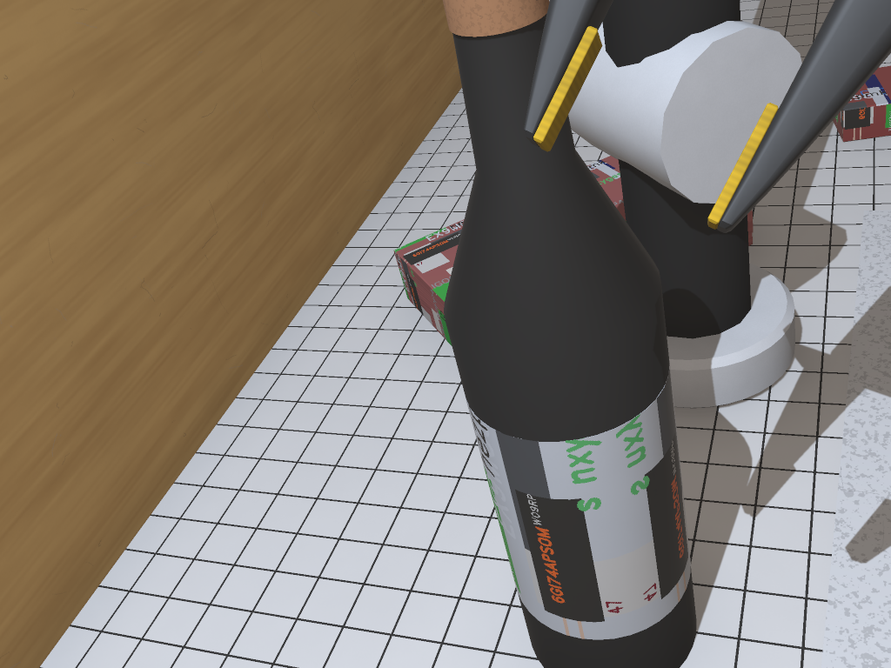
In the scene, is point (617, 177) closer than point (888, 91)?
Yes

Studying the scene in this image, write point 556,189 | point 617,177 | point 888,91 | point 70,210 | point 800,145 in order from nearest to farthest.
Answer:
point 800,145 < point 556,189 < point 70,210 < point 617,177 < point 888,91

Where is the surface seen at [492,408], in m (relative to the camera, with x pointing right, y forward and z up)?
(0.016, 0.335, -0.026)

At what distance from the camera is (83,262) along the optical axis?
1.697 ft

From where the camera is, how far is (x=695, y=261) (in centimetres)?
51.1

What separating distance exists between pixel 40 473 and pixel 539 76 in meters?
0.384

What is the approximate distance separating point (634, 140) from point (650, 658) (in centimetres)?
23.4

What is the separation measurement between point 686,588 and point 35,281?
344 mm

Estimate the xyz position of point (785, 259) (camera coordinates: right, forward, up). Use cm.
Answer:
(22.4, 64.1, 4.9)

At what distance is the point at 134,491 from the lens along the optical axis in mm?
560

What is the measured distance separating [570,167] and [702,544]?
244 mm

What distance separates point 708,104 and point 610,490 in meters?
0.199

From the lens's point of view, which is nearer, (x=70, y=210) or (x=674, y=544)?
(x=674, y=544)

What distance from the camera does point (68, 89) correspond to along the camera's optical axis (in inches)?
19.84

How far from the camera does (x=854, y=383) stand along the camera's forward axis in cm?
53.5

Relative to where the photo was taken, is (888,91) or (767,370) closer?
(767,370)

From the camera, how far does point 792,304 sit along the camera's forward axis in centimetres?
55.0

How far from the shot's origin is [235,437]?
2.019 ft

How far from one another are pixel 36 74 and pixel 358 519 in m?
0.283

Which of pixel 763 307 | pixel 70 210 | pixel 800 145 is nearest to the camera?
pixel 800 145

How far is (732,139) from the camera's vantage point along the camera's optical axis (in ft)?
1.508

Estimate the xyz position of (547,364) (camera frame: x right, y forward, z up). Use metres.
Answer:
(0.033, 0.311, -0.010)

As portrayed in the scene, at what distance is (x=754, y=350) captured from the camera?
52.5 cm
